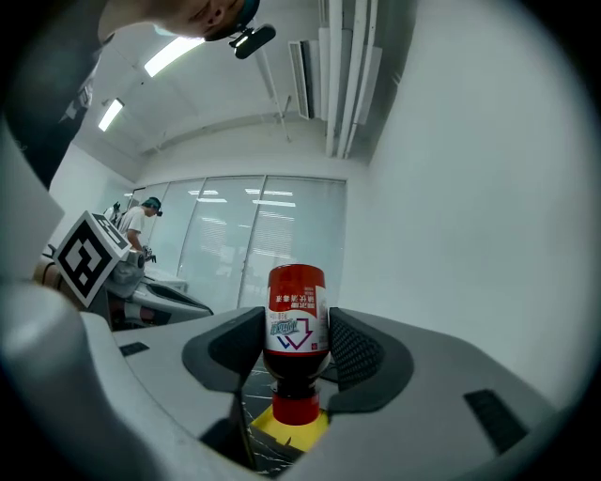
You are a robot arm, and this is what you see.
The camera depth at pixel x=321, y=256 is 5.0 feet.
The camera depth at pixel x=281, y=162 is 6.0 feet.
The camera depth at pixel x=225, y=275 is 5.2 feet.
The camera depth at pixel x=305, y=243 is 5.2 feet.
